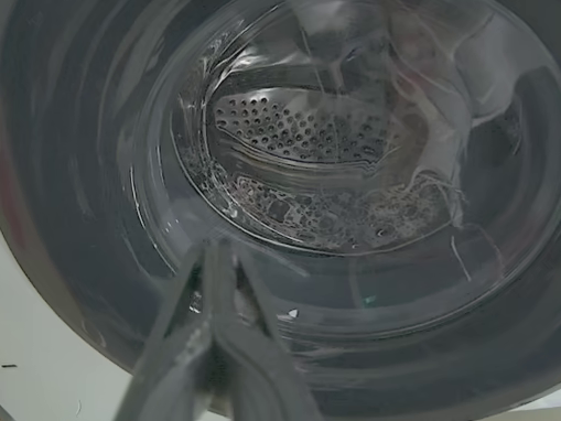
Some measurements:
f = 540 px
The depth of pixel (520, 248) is 0.417 m.
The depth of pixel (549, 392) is 0.467 m.
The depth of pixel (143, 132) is 0.377 m.
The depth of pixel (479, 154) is 0.402 m.
